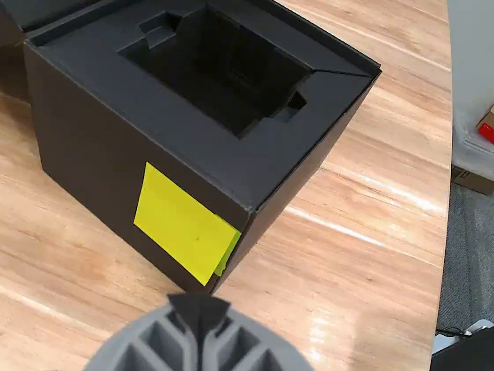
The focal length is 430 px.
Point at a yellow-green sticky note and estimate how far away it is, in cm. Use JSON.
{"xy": [187, 231], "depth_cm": 31.6}
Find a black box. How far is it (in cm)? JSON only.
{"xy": [190, 76], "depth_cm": 44.1}
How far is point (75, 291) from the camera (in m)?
0.359
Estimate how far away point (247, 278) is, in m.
0.399
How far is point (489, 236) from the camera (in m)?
1.542
